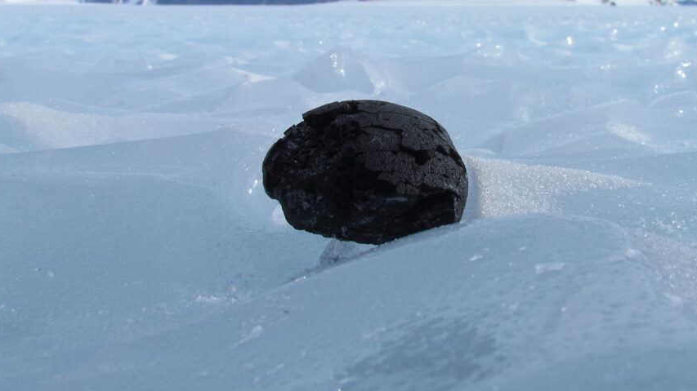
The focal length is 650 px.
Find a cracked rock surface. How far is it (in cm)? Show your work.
Pixel: (366, 173)
Edges: (263, 167), (466, 178)
Apparent size = sqrt((466 - 263)**2 + (178 - 167)**2) = 203 px
True size ~ 9.5 cm
Distance = focal length * true size / apparent size = 650 * 9.5 / 203 = 30.4 cm
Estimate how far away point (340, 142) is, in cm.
30.6
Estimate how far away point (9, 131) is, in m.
0.336
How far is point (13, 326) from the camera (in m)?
0.301
